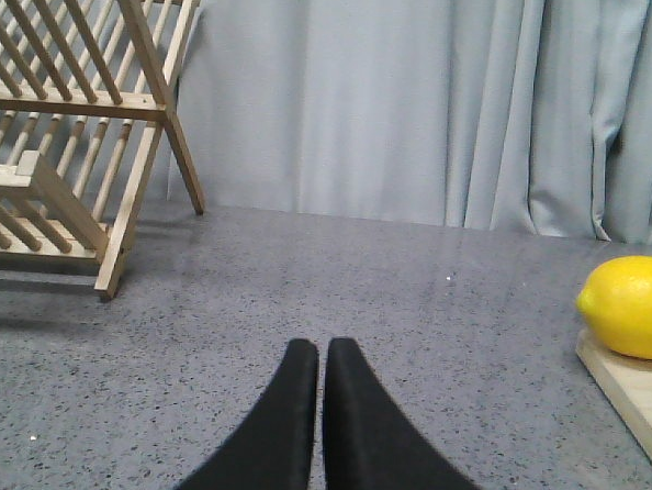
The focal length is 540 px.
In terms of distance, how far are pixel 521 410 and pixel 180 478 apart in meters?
0.194

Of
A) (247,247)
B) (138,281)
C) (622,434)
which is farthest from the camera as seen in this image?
(247,247)

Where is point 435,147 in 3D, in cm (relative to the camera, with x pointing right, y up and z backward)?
(13.9, 12.4, -68.7)

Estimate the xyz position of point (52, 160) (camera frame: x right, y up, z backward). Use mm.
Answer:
(-273, 84, -540)

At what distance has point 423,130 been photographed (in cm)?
67.8

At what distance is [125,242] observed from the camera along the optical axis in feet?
1.465

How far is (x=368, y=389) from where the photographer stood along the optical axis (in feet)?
0.301

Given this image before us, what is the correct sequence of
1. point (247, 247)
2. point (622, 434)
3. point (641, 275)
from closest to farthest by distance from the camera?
point (622, 434), point (641, 275), point (247, 247)

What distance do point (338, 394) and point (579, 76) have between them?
650mm

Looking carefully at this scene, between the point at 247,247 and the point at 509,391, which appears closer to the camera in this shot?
the point at 509,391

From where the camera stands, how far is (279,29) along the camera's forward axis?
2.145 ft

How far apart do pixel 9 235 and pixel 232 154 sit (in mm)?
334

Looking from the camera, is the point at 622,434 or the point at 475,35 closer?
the point at 622,434

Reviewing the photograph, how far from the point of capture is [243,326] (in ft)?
1.316

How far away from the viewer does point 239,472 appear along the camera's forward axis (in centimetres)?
6.9

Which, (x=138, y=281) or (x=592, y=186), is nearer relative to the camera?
(x=138, y=281)

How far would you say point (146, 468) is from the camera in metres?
0.259

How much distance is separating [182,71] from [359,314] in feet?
1.355

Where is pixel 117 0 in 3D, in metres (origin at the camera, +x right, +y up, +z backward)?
(-0.148, 0.174, -0.382)

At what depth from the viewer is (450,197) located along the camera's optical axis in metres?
0.716

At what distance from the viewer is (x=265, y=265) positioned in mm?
526

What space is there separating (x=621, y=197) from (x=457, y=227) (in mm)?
203

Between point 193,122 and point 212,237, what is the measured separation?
18.5cm
